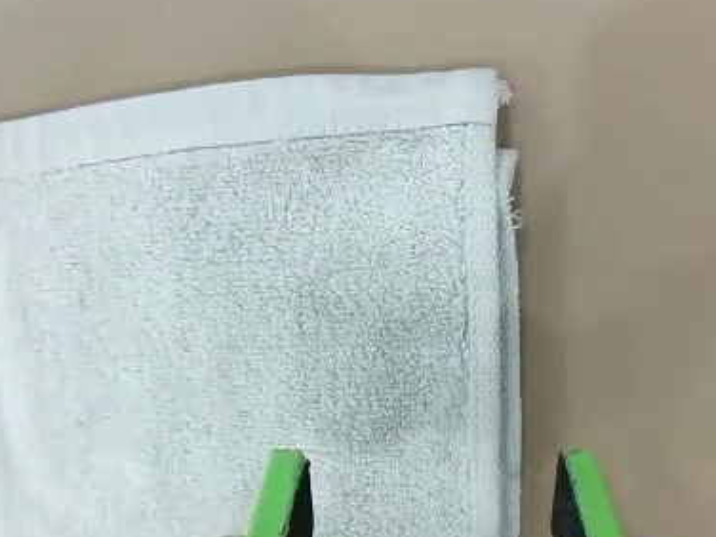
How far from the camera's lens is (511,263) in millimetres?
159

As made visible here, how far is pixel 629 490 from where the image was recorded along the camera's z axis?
159 millimetres

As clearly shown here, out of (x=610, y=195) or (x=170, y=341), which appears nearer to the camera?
(x=610, y=195)

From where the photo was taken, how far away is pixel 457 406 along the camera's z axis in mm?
168

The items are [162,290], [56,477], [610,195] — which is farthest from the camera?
[56,477]

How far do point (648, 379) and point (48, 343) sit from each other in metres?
0.177

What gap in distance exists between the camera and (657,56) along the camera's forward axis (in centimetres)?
14.2

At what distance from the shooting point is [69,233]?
0.197m

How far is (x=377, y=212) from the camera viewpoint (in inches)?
6.54

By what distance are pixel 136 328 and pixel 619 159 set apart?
0.456ft

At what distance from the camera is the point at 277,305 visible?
0.586ft

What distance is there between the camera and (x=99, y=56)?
0.610 feet

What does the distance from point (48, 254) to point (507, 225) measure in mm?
138

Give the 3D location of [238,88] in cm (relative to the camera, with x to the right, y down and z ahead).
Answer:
(-3.1, -4.6, 17.3)

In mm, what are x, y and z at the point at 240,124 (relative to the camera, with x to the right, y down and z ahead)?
(-30, -37, 174)

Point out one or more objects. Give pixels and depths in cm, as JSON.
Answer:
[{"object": "towel", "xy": [147, 315], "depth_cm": 19.2}]

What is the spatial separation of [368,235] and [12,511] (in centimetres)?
17.7

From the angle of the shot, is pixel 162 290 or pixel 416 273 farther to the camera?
pixel 162 290
